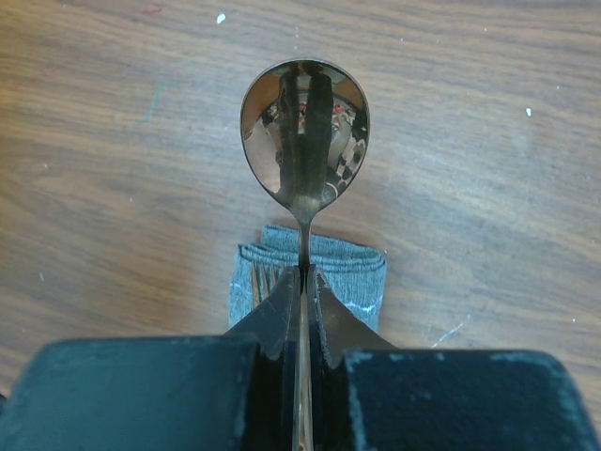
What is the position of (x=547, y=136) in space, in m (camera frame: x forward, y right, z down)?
(0.212, 0.139, -0.055)

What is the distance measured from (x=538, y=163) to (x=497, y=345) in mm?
114

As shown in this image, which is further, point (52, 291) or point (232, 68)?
point (52, 291)

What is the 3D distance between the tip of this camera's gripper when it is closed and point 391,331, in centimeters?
11.5

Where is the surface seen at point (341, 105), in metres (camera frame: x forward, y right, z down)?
(0.111, 0.010, -0.038)

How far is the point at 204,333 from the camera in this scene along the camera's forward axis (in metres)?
0.25

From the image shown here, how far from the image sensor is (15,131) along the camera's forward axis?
0.818 feet

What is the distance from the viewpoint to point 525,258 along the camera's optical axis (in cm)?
22.3

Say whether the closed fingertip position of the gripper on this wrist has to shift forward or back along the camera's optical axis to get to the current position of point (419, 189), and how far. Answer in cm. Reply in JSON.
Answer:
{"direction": "forward", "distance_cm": 7.5}

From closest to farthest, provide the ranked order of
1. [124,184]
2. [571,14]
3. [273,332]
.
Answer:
[273,332], [571,14], [124,184]

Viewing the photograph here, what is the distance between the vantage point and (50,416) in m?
0.03

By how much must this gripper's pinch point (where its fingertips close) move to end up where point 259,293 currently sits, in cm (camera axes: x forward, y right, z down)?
(6.0, -2.6, 1.7)

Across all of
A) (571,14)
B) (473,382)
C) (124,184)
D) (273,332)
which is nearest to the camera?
(473,382)

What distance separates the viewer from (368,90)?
0.22 metres

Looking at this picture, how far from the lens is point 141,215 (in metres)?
0.25

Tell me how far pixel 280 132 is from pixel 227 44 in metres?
0.15

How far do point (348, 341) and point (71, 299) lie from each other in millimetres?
258

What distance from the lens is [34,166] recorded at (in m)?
0.25

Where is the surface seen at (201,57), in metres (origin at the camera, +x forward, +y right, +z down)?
(0.228, -0.066, -0.108)

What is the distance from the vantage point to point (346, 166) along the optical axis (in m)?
0.12

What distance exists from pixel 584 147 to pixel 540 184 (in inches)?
1.23

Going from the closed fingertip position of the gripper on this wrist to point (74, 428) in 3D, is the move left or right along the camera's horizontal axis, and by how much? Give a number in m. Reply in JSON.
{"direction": "left", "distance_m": 0.018}

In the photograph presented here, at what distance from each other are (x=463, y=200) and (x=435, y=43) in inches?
3.65

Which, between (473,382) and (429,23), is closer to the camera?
(473,382)

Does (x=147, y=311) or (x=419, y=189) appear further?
(x=147, y=311)

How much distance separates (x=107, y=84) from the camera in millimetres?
237

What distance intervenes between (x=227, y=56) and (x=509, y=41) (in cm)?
16.5
